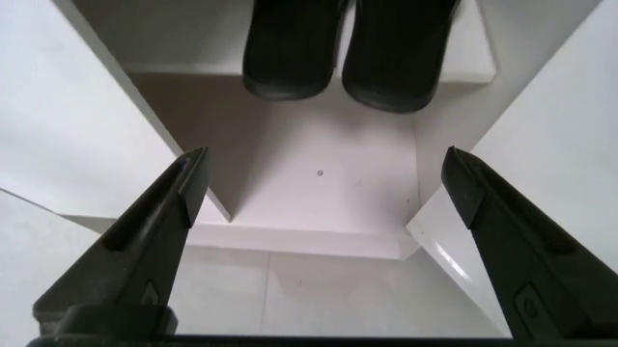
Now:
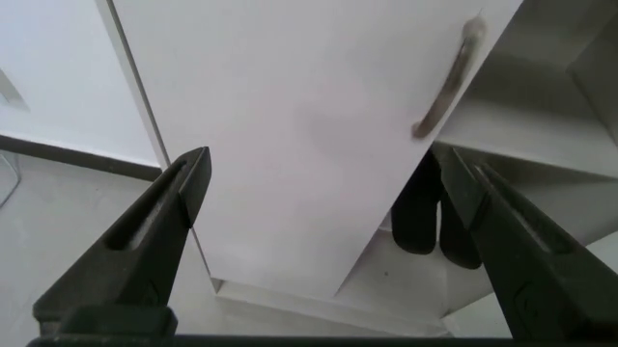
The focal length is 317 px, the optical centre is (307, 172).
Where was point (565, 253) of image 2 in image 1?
on the gripper
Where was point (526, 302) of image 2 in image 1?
on the gripper
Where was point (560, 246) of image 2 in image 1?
on the gripper
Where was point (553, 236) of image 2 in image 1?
on the gripper
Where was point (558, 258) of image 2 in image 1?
on the gripper
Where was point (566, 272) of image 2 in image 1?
on the gripper
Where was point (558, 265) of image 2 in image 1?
on the gripper
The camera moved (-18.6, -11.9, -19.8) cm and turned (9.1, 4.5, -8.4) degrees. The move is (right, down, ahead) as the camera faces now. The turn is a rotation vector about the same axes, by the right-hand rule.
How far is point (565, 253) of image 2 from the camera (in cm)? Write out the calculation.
Same point in image 1: it moves with the camera, so can't triangulate
Depth: about 7.5 cm
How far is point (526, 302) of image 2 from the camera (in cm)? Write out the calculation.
Same point in image 1: it moves with the camera, so can't triangulate
Depth: about 7.8 cm
